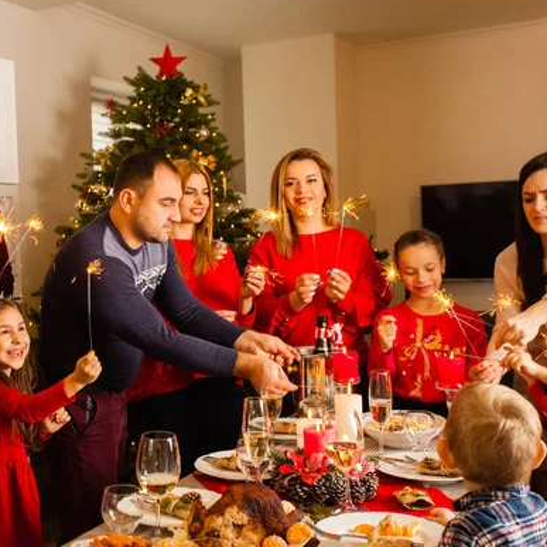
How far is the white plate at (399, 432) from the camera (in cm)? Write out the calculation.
Edge pixels: (362, 425), (443, 425)
Physical span ≈ 22.6 cm
Apparent span = 443 − 362 = 81 px
Focal length ≈ 790 px
Depth = focal length × physical span ÷ apparent span = 790 × 22.6 ÷ 81 = 220.4 cm
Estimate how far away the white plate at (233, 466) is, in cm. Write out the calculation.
Edge pixels: (194, 466), (271, 466)
Physical span ≈ 19.3 cm
Apparent span = 271 − 194 = 77 px
Depth = focal length × physical span ÷ apparent span = 790 × 19.3 ÷ 77 = 198.0 cm
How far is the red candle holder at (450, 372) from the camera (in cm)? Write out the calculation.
Edge pixels: (450, 350), (450, 389)
Physical span ≈ 10.5 cm
Apparent span = 389 − 350 = 39 px
Depth = focal length × physical span ÷ apparent span = 790 × 10.5 ÷ 39 = 212.7 cm
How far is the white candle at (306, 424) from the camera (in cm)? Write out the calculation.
Edge pixels: (321, 419), (298, 447)
Physical span ≈ 9.5 cm
Apparent span = √((321 − 298)² + (447 − 419)²) = 36 px
Depth = focal length × physical span ÷ apparent span = 790 × 9.5 ÷ 36 = 208.5 cm
